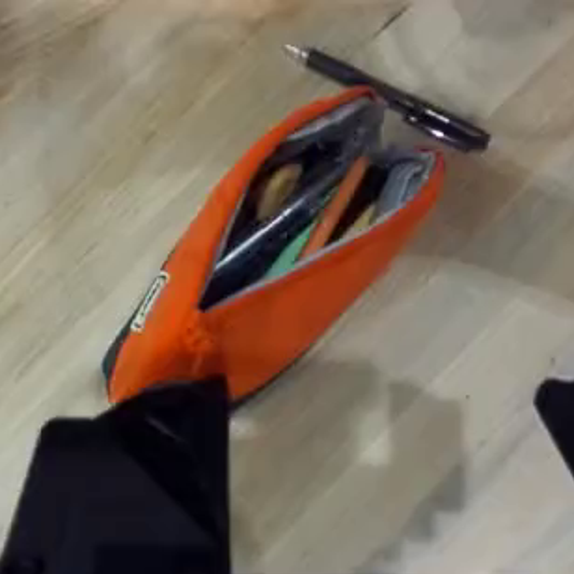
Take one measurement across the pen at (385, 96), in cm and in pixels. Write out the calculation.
Real size ≈ 14.4 cm
Edge pixels: (285, 46), (485, 146)
Apparent size = √((485 − 285)² + (146 − 46)²) = 224 px
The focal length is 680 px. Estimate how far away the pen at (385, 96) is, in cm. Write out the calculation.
Distance = focal length × real size / apparent size = 680 × 14.4 / 224 = 43.7 cm
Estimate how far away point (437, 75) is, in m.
0.443
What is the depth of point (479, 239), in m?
0.430
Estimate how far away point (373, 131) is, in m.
0.402
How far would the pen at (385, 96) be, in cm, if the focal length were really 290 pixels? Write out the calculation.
Distance = focal length × real size / apparent size = 290 × 14.4 / 224 = 18.6 cm
